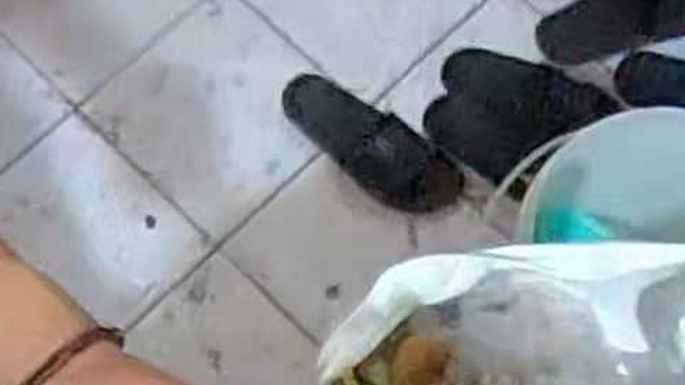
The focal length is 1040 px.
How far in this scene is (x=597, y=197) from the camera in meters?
1.37

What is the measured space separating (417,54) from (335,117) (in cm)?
20.7

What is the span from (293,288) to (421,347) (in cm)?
48.1

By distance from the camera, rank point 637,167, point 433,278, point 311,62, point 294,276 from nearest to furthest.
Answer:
point 433,278 < point 637,167 < point 294,276 < point 311,62

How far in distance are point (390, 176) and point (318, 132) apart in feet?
0.41

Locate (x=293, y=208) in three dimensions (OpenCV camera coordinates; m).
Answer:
(-0.072, 0.024, 1.519)

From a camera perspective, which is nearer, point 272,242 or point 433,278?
point 433,278

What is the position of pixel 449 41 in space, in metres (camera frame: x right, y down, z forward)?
(0.165, -0.234, 1.634)

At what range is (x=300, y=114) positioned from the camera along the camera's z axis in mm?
1539

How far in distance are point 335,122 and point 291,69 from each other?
10.4 cm

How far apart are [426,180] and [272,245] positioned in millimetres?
241

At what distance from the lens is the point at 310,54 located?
162.9cm

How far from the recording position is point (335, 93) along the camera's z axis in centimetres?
154.7

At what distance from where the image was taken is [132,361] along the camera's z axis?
2.824ft

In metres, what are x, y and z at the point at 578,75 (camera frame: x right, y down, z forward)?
(0.362, -0.180, 1.627)

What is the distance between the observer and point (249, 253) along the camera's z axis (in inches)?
58.76

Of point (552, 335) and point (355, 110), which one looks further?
point (355, 110)

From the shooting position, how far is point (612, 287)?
3.372ft

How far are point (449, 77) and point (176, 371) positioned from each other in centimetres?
91.1

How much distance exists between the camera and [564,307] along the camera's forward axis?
1021 millimetres

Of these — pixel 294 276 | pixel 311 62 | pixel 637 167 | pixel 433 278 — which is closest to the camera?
pixel 433 278

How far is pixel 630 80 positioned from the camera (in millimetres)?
1705

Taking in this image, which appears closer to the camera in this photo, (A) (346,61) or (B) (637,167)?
(B) (637,167)
